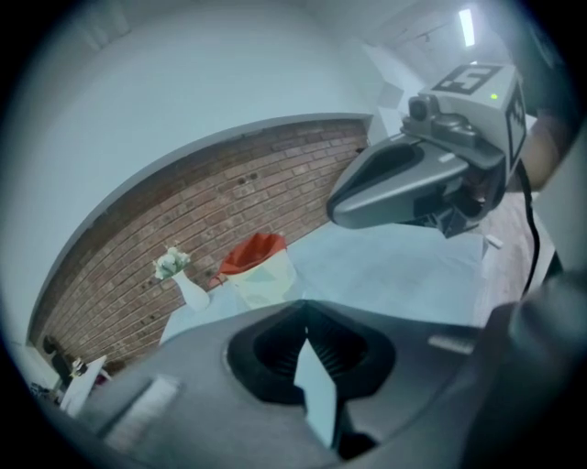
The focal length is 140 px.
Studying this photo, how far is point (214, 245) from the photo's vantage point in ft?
2.160

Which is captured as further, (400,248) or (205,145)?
(205,145)

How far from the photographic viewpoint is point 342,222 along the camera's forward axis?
0.330 ft

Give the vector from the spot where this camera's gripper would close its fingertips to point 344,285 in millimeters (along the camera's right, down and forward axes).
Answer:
(126, 105, 278)

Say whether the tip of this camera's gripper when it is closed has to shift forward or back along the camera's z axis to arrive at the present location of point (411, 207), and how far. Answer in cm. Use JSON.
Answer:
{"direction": "back", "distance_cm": 3.5}

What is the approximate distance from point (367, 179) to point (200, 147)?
2.502ft

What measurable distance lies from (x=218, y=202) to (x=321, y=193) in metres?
0.621

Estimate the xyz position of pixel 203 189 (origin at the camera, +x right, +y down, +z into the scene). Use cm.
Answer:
(-48.3, -21.8, 59.8)

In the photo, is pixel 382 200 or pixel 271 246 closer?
pixel 382 200

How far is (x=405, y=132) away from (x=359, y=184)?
83 millimetres

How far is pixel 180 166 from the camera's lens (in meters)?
0.524

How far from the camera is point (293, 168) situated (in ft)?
2.581

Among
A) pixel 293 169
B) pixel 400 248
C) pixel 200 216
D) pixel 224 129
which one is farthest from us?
pixel 293 169

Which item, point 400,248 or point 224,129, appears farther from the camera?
point 224,129

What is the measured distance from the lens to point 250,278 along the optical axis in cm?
29.7

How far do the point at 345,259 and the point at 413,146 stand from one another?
0.455 metres

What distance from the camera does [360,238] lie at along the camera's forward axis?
58.3 centimetres

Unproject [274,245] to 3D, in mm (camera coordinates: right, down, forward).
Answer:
(-62, 35, 347)

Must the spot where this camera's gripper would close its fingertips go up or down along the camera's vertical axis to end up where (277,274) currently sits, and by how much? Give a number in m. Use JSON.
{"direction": "down", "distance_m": 0.049}

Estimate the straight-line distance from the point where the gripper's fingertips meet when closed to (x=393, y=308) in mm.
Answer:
278

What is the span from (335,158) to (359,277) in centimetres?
84.2

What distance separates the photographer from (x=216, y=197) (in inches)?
24.98

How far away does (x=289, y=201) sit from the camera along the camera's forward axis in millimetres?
805

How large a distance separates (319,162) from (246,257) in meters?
0.761

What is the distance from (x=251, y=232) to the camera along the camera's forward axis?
0.736m

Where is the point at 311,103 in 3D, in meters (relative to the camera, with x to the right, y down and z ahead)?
(0.068, -0.736, 0.620)

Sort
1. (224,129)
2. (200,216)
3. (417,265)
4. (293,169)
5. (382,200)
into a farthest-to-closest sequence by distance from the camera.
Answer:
(293,169) > (200,216) > (224,129) > (417,265) > (382,200)
